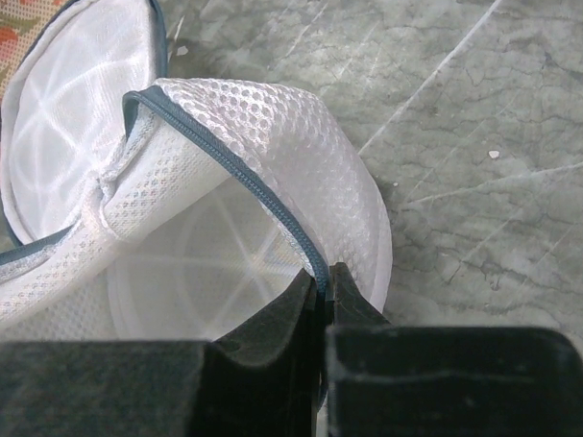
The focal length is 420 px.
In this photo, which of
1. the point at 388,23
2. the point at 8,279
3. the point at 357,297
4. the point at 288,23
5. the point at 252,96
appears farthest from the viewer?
the point at 288,23

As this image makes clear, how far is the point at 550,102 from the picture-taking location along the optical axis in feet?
0.562

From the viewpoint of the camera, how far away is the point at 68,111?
0.222 meters

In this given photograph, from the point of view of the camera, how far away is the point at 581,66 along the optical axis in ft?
0.545

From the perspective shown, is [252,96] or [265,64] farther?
[265,64]

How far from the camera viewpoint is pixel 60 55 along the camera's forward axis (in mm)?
236

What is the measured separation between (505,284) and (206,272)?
0.145 metres

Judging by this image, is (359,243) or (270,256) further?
(270,256)

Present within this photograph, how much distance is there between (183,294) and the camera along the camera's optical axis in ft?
0.704

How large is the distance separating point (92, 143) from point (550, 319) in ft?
0.738

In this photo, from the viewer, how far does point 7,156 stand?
25.2 cm

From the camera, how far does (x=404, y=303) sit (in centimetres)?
19.8

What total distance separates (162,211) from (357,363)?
14.0cm

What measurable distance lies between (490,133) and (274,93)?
108mm

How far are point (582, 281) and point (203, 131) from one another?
0.530 feet

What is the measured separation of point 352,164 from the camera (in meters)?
0.149

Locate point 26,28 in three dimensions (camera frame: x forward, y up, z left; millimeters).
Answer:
(297, 126, 174)

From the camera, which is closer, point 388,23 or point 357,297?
point 357,297

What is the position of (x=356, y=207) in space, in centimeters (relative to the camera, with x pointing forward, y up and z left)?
(14.6, 0.4, -2.3)

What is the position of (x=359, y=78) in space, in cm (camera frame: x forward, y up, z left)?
(21.6, 7.4, -3.6)

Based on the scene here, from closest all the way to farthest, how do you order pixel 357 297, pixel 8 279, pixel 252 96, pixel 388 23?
pixel 357 297
pixel 252 96
pixel 8 279
pixel 388 23

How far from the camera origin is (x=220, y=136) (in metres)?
0.124

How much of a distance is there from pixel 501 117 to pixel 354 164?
0.273ft
